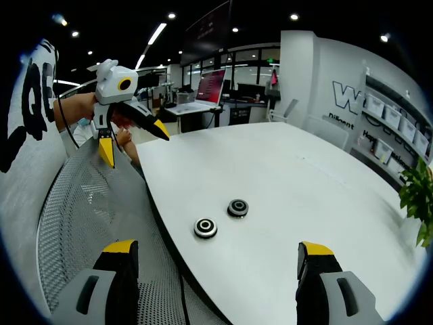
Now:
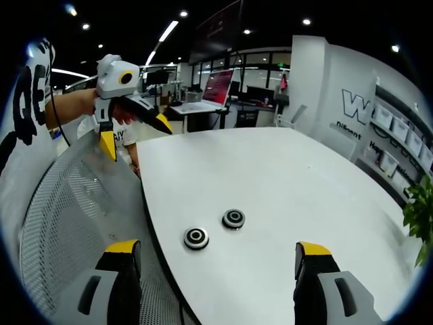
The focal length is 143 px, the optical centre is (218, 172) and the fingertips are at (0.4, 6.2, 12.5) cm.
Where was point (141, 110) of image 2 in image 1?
[139, 115]
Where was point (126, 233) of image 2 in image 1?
[134, 229]
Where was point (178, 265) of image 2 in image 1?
[190, 254]
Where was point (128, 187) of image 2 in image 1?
[134, 188]
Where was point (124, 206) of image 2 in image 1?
[131, 205]
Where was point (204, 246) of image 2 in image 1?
[213, 235]
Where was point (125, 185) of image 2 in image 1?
[130, 186]
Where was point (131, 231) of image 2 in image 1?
[138, 228]
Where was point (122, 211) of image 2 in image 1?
[129, 210]
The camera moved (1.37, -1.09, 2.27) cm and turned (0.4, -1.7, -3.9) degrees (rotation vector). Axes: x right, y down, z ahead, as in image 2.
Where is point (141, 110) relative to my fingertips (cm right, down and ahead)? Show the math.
Same point in image 1: (139, 115)
Lens distortion: too large to triangulate
Depth ≈ 21.5 cm
Right of the camera ≈ -13.8 cm
Down from the camera ≈ -11.3 cm
From the fingertips = (right, down, depth) − fingertips = (-13.8, -11.3, 21.5) − (0.4, 6.2, 12.5) = (-14.2, -17.5, 9.0) cm
Would the fingertips close on that exact spot? no
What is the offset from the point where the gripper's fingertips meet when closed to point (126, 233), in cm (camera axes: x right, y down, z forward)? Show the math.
Same point in image 1: (134, 229)
Lens distortion: too large to triangulate
Depth ≈ 19.2 cm
Right of the camera ≈ -15.5 cm
Down from the camera ≈ 10.4 cm
From the fingertips = (right, down, depth) − fingertips = (-15.5, 10.4, 19.2) − (0.4, 6.2, 12.5) = (-15.9, 4.2, 6.7) cm
Would the fingertips close on that exact spot? no
